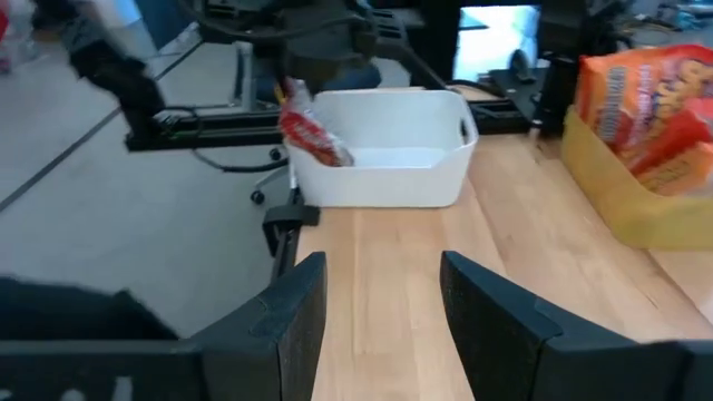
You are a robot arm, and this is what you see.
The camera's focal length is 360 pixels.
fingertip distance (the orange-edged packet at column 682, row 177): 29.5 cm.
fingertip distance (the small yellow plastic bin at column 652, row 221): 32.0 cm.
fingertip distance (the white bin at column 397, row 126): 40.3 cm.
